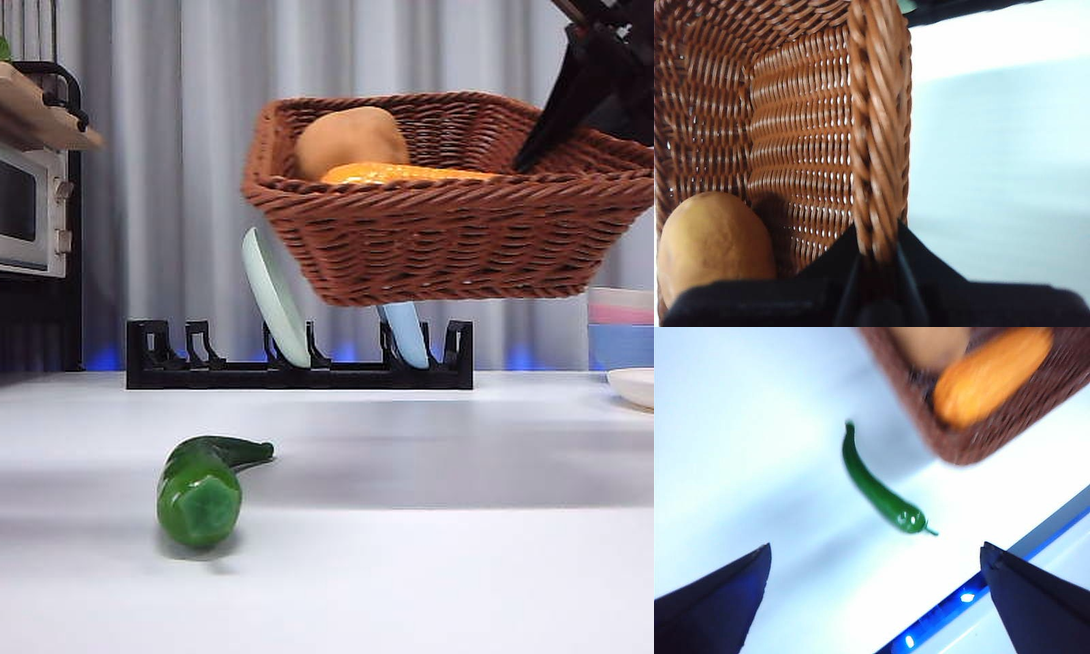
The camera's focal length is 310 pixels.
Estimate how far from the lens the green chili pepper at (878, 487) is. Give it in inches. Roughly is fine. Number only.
13
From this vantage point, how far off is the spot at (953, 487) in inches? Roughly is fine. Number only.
15
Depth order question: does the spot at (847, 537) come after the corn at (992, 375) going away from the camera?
Yes
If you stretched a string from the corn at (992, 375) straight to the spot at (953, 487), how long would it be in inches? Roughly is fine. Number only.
6
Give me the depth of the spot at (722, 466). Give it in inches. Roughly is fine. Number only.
14
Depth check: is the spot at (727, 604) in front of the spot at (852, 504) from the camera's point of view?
Yes
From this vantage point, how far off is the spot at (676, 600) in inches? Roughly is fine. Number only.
3
